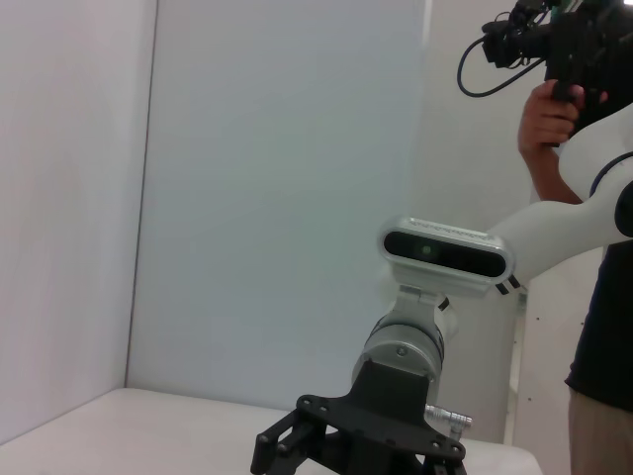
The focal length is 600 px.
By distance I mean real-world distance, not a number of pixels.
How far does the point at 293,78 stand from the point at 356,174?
15.8cm

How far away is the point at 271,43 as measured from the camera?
0.83m

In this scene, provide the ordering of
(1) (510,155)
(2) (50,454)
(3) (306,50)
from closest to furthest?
1. (2) (50,454)
2. (3) (306,50)
3. (1) (510,155)

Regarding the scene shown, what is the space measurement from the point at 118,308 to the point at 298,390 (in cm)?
28.1

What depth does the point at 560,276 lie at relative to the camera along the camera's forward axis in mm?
1576

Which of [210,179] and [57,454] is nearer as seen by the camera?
[57,454]

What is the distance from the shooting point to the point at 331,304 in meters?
0.83

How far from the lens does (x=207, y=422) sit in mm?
774

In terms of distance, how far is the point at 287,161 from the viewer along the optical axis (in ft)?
2.74

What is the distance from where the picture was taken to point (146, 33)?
84.6 cm

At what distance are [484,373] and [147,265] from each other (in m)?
1.02

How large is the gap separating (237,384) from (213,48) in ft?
1.56

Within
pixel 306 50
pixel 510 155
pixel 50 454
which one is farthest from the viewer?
pixel 510 155

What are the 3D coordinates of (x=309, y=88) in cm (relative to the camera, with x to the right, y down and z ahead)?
(-0.1, -20.7, 82.3)

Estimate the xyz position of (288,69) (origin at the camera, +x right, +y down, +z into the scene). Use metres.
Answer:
(-0.030, -0.233, 0.826)

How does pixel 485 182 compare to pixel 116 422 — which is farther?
pixel 485 182

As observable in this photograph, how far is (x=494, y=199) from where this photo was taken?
1560mm

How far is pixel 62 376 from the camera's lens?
752 millimetres

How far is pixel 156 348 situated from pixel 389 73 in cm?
51.2

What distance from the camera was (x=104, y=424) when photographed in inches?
28.96

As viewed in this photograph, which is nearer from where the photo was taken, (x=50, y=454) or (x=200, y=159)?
(x=50, y=454)

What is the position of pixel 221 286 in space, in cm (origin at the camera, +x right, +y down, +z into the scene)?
(-12.8, 6.7, 86.6)

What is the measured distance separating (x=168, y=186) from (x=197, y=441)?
35.9 centimetres
